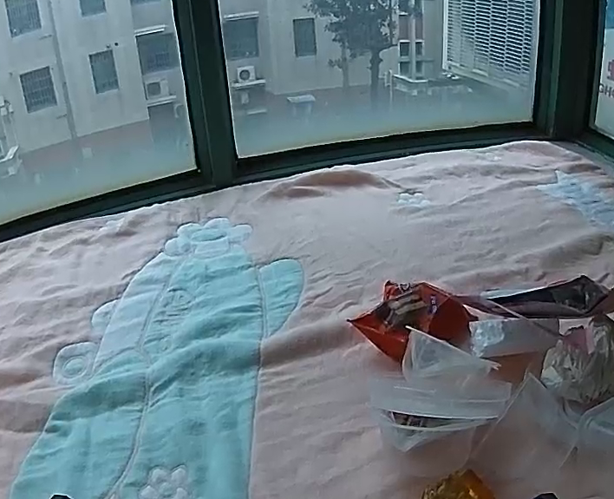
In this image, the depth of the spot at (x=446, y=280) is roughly 497mm.
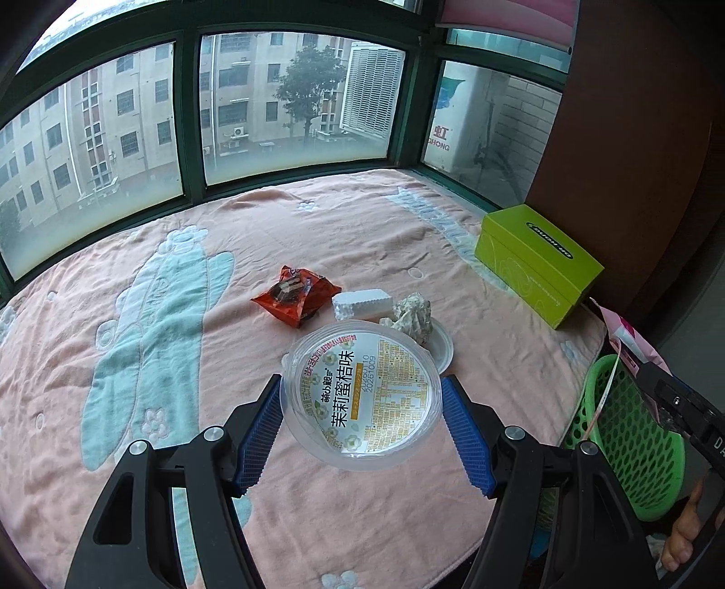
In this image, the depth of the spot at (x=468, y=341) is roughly 336mm.
